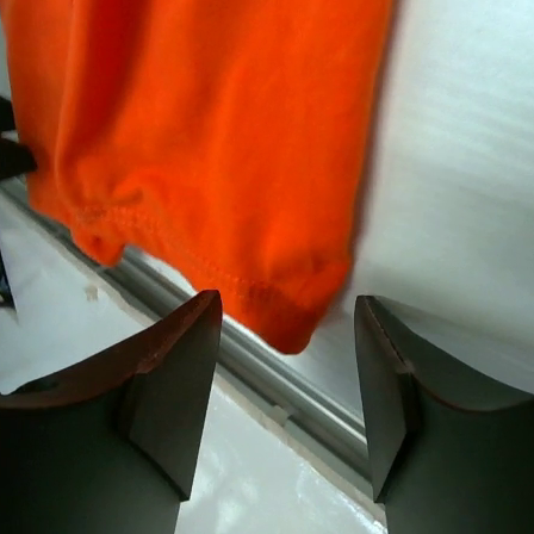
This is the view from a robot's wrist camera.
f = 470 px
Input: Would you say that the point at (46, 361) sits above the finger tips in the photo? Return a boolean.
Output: false
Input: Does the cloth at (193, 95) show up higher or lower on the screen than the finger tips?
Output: higher
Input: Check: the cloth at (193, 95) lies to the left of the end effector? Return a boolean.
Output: true
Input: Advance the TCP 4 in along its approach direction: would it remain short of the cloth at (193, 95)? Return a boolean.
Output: false
